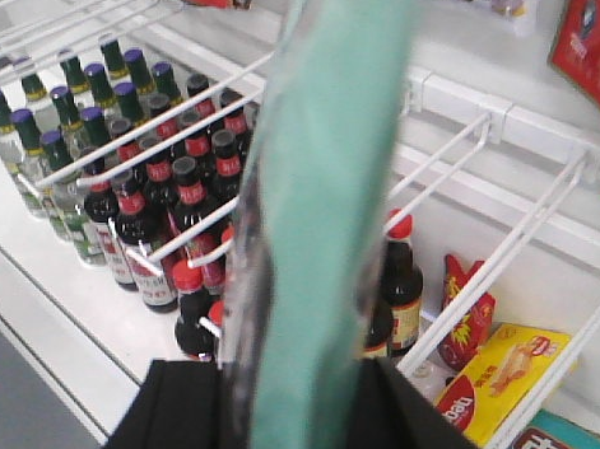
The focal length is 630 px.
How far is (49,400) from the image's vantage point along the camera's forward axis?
134.4 centimetres

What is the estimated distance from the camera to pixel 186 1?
27.04 inches

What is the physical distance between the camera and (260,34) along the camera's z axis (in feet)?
2.342

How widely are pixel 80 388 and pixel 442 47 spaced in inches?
35.34

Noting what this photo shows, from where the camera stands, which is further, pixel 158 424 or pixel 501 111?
pixel 501 111

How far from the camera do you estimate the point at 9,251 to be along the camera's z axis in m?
1.001

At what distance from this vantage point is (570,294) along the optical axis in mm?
669

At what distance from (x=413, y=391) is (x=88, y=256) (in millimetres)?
910

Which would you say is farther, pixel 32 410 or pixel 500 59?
pixel 32 410

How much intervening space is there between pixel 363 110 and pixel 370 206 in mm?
11

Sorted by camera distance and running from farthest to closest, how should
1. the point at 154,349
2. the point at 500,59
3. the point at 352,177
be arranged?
1. the point at 154,349
2. the point at 500,59
3. the point at 352,177

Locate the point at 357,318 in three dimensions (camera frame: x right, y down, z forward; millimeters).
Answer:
(7, 11, 77)

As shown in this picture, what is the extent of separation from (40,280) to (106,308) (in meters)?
0.136

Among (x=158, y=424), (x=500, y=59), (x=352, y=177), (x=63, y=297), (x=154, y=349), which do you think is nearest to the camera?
(x=352, y=177)

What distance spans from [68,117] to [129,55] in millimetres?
136

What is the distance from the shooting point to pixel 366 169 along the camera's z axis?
0.232 feet

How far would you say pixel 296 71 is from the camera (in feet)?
0.244

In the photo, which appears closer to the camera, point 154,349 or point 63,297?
point 154,349

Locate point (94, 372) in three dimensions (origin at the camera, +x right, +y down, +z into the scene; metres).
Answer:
(-0.385, 0.277, 1.158)

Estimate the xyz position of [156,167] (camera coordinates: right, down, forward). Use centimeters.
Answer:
(-18.4, -7.4, 79.2)

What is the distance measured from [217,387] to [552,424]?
67.6 cm

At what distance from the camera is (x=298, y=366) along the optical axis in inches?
3.03

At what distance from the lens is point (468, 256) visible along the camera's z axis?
73.8cm
